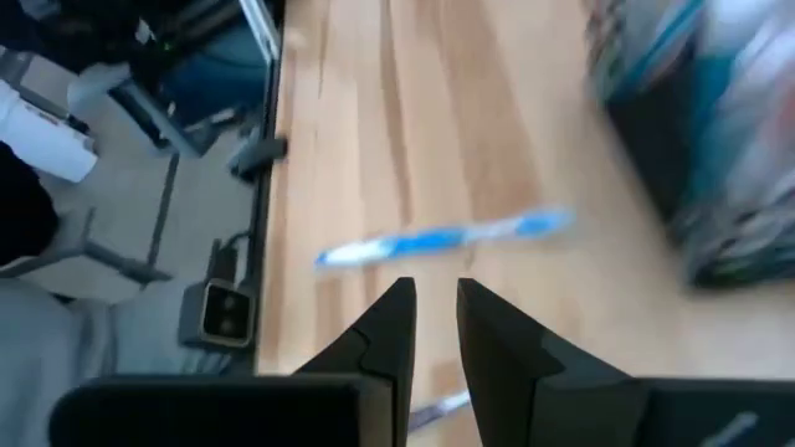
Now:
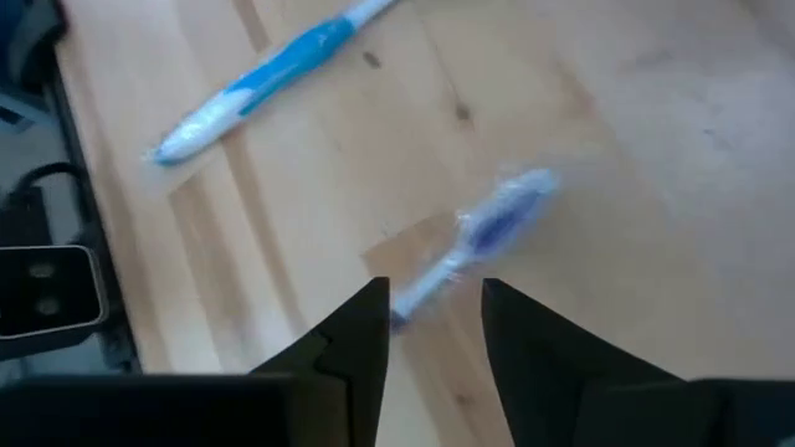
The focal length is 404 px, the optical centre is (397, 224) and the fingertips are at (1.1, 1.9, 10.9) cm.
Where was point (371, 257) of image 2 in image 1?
[438, 372]
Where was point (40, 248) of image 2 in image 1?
[232, 287]
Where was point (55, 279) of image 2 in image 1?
[233, 310]
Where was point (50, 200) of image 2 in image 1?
[239, 254]
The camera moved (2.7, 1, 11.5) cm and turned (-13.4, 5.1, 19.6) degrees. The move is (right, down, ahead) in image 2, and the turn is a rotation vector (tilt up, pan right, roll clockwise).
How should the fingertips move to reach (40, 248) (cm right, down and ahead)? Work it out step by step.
In image 1: (232, 287)
Lens distortion: small
With the camera's turn undone = (232, 287) rotated by (13.4, -5.1, -19.6) degrees = (209, 253)
Disparity in x = 209 − 40 = 169 px
Pixels from centre = 209 − 397 = -188 px
Depth = (focal length × move right − pixels from centre × move ahead) / disparity = (404 × 2.7 − (-188) × 11.5) / 169 = (1090.8 − (-2162)) / 169 = 3252.8 / 169 = 19.2 cm
Right of the camera ≈ -17.2 cm
Down from the camera ≈ 1.2 cm
Offset = (right, down, depth) − fingertips = (-17.2, 1.2, 19.2) − (1.1, 1.9, 10.9) = (-18.3, -0.7, 8.3) cm
Between the fingers? no
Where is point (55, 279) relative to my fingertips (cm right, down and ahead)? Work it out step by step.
In image 1: (233, 310)
Lens distortion: small
With the camera's turn undone = (233, 310) rotated by (13.4, -5.1, -19.6) degrees = (220, 273)
Disparity in x = 220 − 55 = 165 px
Pixels from centre = 220 − 397 = -177 px
Depth = (focal length × move right − pixels from centre × move ahead) / disparity = (404 × 2.7 − (-177) × 11.5) / 165 = (1090.8 − (-2035.5)) / 165 = 3126.3 / 165 = 18.9 cm
Right of the camera ≈ -16.2 cm
Down from the camera ≈ 2.6 cm
Offset = (right, down, depth) − fingertips = (-16.2, 2.6, 18.9) − (1.1, 1.9, 10.9) = (-17.3, 0.7, 8.0) cm
Between the fingers? no
